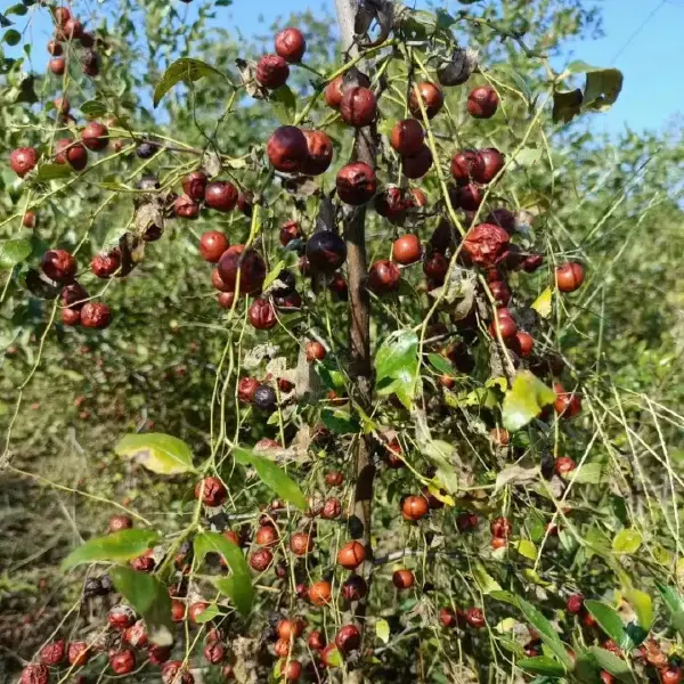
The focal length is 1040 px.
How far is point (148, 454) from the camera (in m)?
0.382
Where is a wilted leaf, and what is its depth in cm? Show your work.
Position in the image: (157, 453)
Opposite edges: (119, 442), (192, 462)
Size in pixels = √((192 - 119)² + (462 - 442)²) = 76 px
True size ≈ 2.8 cm
Distance = focal length × true size / size in pixels = 1040 × 2.8 / 76 = 38.3 cm
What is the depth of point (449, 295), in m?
0.489
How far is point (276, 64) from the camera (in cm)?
49.7
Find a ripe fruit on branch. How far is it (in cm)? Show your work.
Position in the image: (287, 148)
Opposite edges: (286, 172), (288, 125)
Size in pixels = √((288 - 286)² + (172 - 125)²) = 47 px
True size ≈ 2.1 cm
Distance = focal length × true size / size in pixels = 1040 × 2.1 / 47 = 46.5 cm
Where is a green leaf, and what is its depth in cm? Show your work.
Position in the image: (112, 547)
Opposite edges: (62, 562), (159, 536)
Size in pixels = √((159 - 62)² + (562 - 536)²) = 100 px
True size ≈ 3.3 cm
Distance = focal length × true size / size in pixels = 1040 × 3.3 / 100 = 34.3 cm
